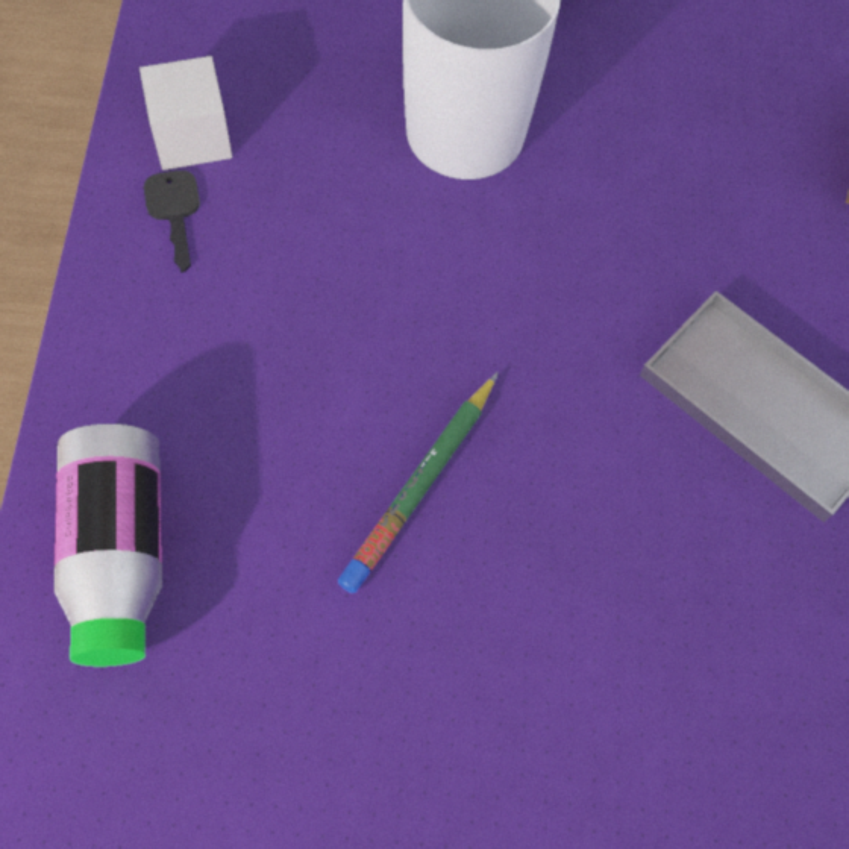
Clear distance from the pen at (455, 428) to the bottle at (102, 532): 77 mm
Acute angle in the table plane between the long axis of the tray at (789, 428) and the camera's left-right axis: 43°
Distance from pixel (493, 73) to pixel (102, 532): 273 mm
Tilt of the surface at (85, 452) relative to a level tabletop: 15°
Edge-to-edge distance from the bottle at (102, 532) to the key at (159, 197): 103 mm
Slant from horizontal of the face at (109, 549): 13°
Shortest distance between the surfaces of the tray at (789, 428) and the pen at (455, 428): 71 mm
